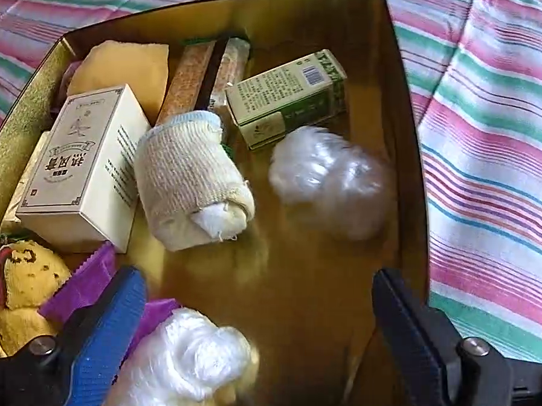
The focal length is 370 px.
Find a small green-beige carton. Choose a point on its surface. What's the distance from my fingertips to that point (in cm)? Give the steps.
Where the fingertips would meet: pixel (260, 271), depth ~ 12.9 cm
Small green-beige carton: pixel (304, 92), depth ~ 21.0 cm
Forward = object depth - fingertip depth = 21.0 - 12.9 = 8.1 cm
Right of the fingertips ~ 2.6 cm
Down from the fingertips ~ -8.1 cm
Straight-line distance = sqrt(forward**2 + right**2 + down**2) = sqrt(8.1**2 + 2.6**2 + (-8.1)**2) = 11.7 cm
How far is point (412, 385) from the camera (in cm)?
7.2
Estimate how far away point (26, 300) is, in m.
0.15
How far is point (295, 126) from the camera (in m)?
0.23
